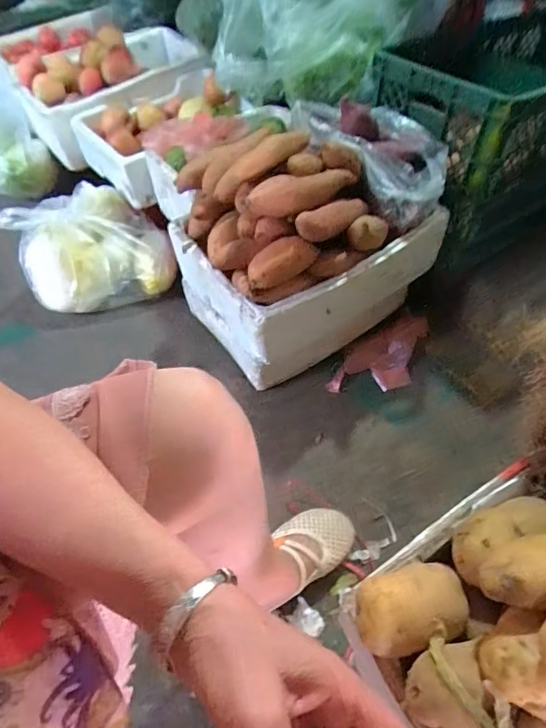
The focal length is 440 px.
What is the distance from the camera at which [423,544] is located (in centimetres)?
47.7

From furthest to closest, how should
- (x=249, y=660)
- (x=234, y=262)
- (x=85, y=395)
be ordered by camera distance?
(x=234, y=262) → (x=85, y=395) → (x=249, y=660)

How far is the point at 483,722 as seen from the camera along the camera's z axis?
13.43 inches

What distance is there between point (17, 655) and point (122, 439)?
0.450ft

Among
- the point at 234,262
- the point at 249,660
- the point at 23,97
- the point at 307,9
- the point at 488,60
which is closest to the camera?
the point at 249,660

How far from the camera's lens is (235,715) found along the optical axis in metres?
0.20

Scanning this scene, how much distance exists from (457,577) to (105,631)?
32.6cm

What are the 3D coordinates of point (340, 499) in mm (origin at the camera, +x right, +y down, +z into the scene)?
(118, 239, 782)

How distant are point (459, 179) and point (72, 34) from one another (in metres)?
1.45

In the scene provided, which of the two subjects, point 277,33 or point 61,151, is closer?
point 277,33

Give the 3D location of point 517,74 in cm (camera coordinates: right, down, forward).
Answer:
(64.1, -76.0, 116.7)

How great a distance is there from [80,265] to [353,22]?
2.536 feet

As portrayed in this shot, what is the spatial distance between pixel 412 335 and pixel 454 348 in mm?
97

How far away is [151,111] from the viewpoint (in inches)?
47.66

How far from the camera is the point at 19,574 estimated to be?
0.901 feet

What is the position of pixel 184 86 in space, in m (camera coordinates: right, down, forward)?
(-0.290, -0.912, 1.461)

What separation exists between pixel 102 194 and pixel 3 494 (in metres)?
1.03

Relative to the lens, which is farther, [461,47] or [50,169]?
[50,169]

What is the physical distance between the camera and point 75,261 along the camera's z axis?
3.231 ft

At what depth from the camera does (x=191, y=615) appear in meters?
0.23

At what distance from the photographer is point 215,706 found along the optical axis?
0.662ft

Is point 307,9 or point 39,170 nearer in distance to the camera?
point 307,9

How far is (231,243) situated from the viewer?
750 mm
